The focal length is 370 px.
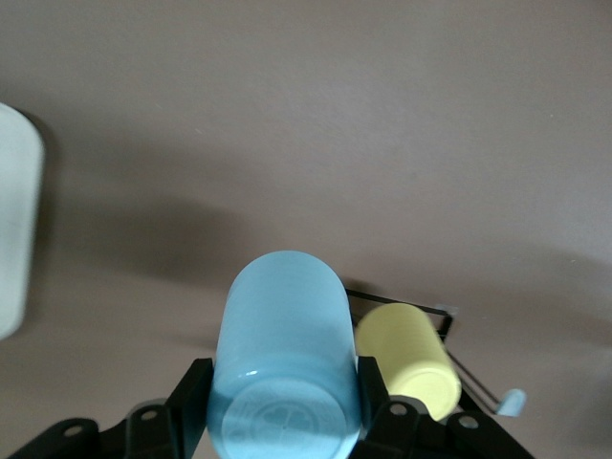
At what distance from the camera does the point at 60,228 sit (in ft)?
1.13

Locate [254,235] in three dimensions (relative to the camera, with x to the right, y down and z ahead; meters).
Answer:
(-0.056, 0.002, 0.386)

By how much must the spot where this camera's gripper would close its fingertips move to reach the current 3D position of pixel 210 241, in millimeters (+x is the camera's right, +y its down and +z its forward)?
(-90, -54, 214)

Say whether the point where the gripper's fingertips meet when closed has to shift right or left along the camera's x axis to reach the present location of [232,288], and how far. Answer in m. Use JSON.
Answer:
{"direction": "left", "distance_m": 0.028}

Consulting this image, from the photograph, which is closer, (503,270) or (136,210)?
(136,210)

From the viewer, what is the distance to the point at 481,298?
0.47 m

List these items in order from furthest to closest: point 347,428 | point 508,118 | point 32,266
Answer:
point 508,118 → point 32,266 → point 347,428

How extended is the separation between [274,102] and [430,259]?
25.1cm

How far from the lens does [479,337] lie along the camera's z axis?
1.603 feet

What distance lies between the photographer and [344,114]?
0.37 m

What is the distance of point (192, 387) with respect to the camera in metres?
0.13

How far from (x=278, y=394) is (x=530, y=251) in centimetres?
45.3

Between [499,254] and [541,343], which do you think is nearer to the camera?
[499,254]

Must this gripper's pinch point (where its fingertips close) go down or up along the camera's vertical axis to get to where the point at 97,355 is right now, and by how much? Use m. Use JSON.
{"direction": "down", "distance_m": 0.066}

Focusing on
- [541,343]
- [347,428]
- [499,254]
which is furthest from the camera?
[541,343]

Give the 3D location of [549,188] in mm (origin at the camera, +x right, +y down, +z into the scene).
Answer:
(292, -54, 447)

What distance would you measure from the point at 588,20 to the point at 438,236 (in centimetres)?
27.8

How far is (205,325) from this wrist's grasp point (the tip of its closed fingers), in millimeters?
262

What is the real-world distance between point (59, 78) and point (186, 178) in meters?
0.13

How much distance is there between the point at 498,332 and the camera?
0.49m

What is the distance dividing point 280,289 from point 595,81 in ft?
1.53

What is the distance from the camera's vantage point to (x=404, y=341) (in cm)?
30.2

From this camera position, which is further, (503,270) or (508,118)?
(503,270)

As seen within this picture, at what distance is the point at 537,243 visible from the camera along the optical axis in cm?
46.6

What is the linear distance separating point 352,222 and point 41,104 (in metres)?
0.31

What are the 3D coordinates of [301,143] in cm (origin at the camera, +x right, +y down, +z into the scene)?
(-0.7, -9.0, 37.0)

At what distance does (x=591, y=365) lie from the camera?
549 mm
